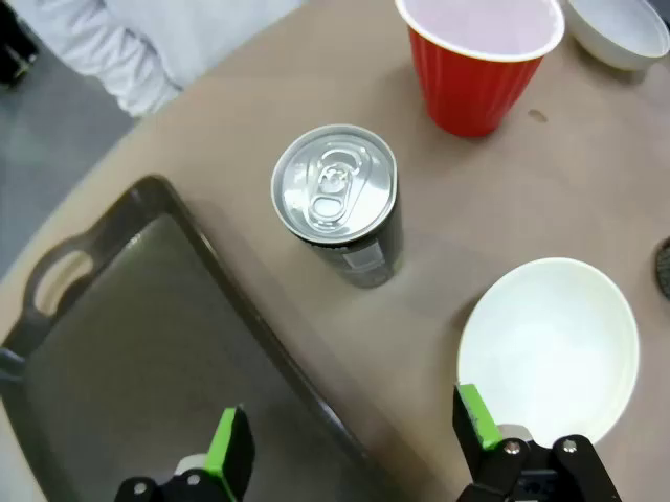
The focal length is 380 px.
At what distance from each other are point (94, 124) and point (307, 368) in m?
1.527

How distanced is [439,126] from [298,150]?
0.509 ft

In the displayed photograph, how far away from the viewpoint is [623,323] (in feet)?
0.562

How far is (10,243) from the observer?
1225 millimetres

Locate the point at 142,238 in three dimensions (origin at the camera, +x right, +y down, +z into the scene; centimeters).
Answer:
(-15.7, -1.5, 28.3)

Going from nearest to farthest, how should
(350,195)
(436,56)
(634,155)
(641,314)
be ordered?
(350,195), (436,56), (641,314), (634,155)

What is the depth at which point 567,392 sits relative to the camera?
0.191m

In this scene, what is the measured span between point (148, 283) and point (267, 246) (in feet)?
0.337

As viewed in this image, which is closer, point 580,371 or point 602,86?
point 580,371

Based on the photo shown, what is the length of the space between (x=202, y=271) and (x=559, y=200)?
26.5 cm

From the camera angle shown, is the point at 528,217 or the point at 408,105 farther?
the point at 408,105

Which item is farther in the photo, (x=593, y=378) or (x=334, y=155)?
(x=593, y=378)

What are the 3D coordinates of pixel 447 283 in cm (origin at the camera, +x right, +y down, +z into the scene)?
(7.4, 1.8, 24.0)

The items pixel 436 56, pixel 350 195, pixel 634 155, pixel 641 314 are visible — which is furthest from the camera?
pixel 634 155

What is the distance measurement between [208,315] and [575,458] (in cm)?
23.9

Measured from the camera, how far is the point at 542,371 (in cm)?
20.2

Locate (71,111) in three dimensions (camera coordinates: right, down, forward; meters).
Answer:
(-1.179, -0.653, 1.324)

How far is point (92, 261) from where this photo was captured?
0.915 ft

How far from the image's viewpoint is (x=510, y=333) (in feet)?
0.663

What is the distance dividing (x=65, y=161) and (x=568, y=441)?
5.628 ft

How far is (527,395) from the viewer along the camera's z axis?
20.1cm

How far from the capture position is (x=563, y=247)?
231 millimetres

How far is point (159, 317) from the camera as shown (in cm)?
26.4
